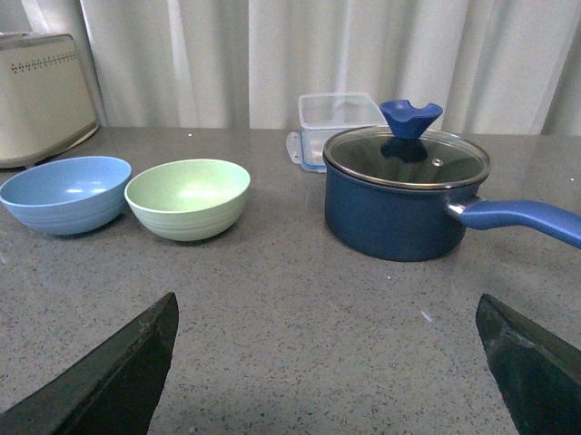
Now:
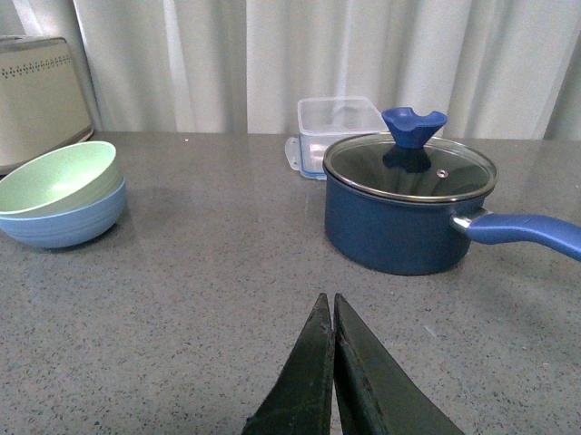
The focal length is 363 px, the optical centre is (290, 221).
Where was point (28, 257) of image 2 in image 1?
[39, 244]
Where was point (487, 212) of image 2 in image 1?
[480, 199]
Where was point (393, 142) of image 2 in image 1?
[391, 135]
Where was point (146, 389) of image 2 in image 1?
hidden
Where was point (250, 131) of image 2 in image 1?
[252, 127]
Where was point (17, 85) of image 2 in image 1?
[26, 80]
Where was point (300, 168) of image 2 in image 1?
[300, 161]
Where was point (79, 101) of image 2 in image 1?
[85, 96]
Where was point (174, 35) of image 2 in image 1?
[178, 32]
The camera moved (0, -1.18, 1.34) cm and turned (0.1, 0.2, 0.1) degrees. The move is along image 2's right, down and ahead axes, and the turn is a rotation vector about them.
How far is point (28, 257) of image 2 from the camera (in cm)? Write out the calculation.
In image 1: (39, 244)
Lens distortion: small
With the camera's turn undone = (39, 244) rotated by (-0.1, -0.2, -0.1) degrees = (37, 245)
Shift in y = 245 - 257 = -12 px
Pixels from centre = 245 - 221 = 24 px
Depth = (focal length * move down - pixels from centre * move ahead) / shift = (363 * (-1.18) - 24 * 1.34) / (-12) = (-428.34 - 32.16) / (-12) = -460.5 / (-12) = 38.4 cm
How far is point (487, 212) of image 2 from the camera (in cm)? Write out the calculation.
In image 1: (480, 199)
Lens distortion: small
With the camera's turn undone = (480, 199) rotated by (-0.1, -0.2, -0.1) degrees = (478, 199)
Shift in y = 199 - 212 = -13 px
Pixels from centre = 199 - 221 = -22 px
Depth = (focal length * move down - pixels from centre * move ahead) / shift = (363 * (-1.18) - (-22) * 1.34) / (-13) = (-428.34 - (-29.48)) / (-13) = -398.86 / (-13) = 30.7 cm
